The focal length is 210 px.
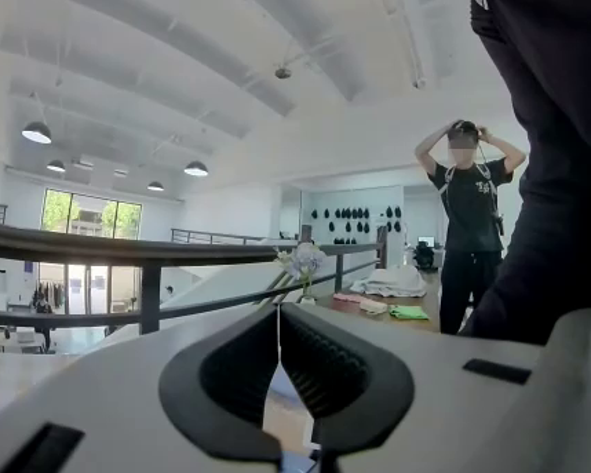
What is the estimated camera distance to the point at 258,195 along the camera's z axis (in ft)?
14.943

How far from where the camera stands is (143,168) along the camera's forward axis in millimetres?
4952

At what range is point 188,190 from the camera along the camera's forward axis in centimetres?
566.6

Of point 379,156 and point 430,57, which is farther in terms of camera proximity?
point 379,156

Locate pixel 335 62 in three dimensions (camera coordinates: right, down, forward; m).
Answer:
(0.647, -2.527, 2.424)

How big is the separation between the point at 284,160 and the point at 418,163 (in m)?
2.461

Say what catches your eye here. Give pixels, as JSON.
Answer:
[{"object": "standing person", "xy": [474, 215]}]

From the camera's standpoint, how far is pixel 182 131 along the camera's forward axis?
411.1 centimetres

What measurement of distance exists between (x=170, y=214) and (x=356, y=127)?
18.348 feet

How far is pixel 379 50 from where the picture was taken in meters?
2.062

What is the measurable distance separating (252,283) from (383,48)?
12.094 ft

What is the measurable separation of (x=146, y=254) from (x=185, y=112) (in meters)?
4.161

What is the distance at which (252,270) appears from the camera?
2.920 m

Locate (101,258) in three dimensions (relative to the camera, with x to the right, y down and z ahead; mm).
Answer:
(-511, 78, 427)

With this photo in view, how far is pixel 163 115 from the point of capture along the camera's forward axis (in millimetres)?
3414

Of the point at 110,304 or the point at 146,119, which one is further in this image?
the point at 110,304

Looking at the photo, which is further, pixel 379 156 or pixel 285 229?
pixel 285 229

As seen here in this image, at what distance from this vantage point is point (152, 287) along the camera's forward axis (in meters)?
0.567
